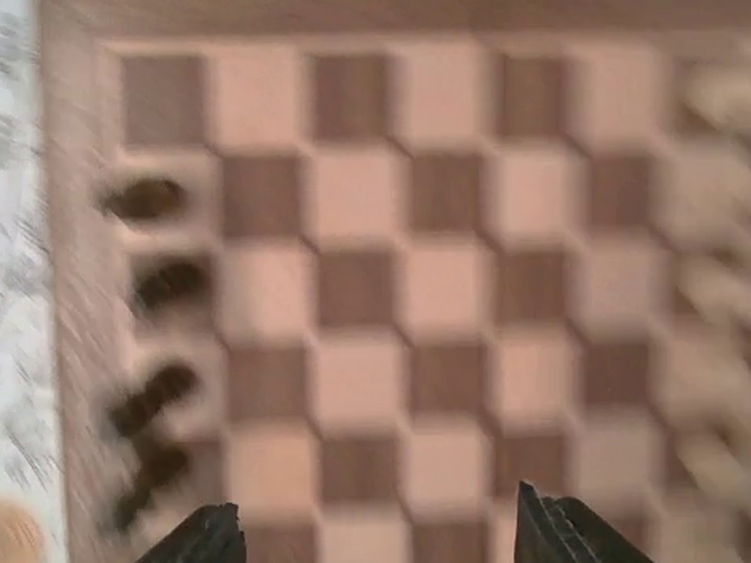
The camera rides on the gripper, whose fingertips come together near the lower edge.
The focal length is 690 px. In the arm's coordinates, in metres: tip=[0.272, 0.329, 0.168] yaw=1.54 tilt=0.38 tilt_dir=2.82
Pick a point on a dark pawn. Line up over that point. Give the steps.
Dark pawn: at (147, 201)
Going straight down, the gripper lands at: (355, 368)
Error right in the image ≈ -0.066 m
Error up in the image ≈ 0.056 m
Image right, in the arm's axes = (cos(yaw), sin(yaw)) = (cos(1.54), sin(1.54)) = (0.031, 1.000)
Image up, in the arm's axes = (-sin(yaw), cos(yaw)) = (-1.000, 0.031)
Move = error right * image right + error up * image up = -0.066 * (0.031, 1.000) + 0.056 * (-1.000, 0.031) = (-0.058, -0.064) m
New position = tip + move = (0.272, 0.329) + (-0.058, -0.064) = (0.214, 0.265) m
Length of the move = sqrt((-0.058)^2 + (-0.064)^2) = 0.086 m
Lined up before the move (within 0.02 m)? 0.086 >= 0.02, so no
